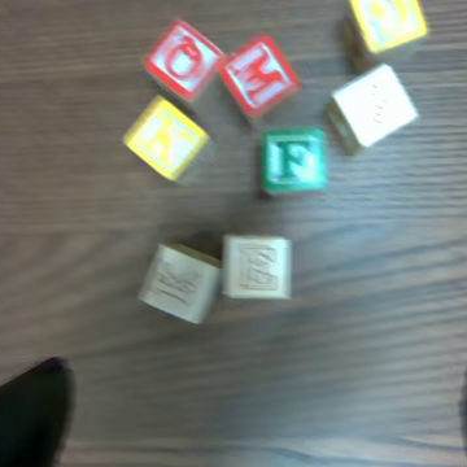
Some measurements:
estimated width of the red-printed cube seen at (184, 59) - 31 mm
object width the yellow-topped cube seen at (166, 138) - 33 mm
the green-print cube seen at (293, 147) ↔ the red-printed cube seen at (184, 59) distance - 68 mm
